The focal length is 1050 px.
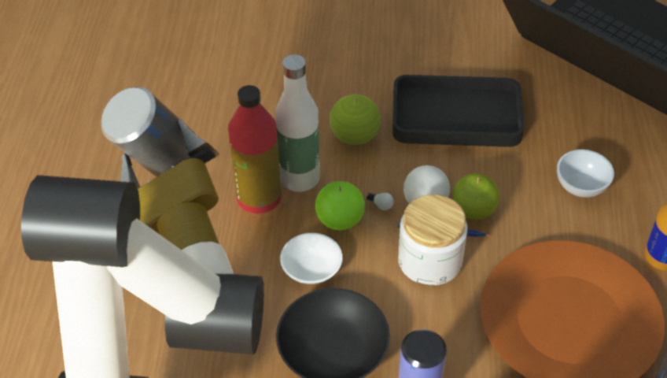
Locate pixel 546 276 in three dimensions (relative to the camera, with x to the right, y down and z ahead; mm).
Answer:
(292, 121, 1442)

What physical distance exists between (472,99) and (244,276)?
2.215ft

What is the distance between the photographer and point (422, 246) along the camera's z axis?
138.0cm

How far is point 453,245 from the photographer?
1382mm

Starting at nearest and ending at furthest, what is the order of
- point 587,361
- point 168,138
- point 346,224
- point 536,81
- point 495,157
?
1. point 168,138
2. point 587,361
3. point 346,224
4. point 495,157
5. point 536,81

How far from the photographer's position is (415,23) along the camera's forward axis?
5.875 feet

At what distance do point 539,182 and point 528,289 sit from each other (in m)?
0.199

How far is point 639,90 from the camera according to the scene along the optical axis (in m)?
1.619

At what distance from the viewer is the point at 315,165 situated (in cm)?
152.4

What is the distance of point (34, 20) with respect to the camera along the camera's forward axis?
1.805 metres

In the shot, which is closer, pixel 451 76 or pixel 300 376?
pixel 300 376

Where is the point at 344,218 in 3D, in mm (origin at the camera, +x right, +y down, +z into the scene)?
(16, 41, 1462)

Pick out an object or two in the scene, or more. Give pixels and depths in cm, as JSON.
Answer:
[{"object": "can", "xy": [144, 130], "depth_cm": 120.6}, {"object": "jar", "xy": [432, 239], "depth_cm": 136.8}, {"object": "bowl", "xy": [333, 335], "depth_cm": 138.5}, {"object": "tray", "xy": [458, 110], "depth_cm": 165.1}]

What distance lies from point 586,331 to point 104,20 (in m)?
0.965

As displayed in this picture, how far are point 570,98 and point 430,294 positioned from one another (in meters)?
0.447

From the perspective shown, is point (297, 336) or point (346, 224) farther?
point (346, 224)

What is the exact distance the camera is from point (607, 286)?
4.687 ft

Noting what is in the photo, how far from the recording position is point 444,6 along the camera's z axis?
1818 mm
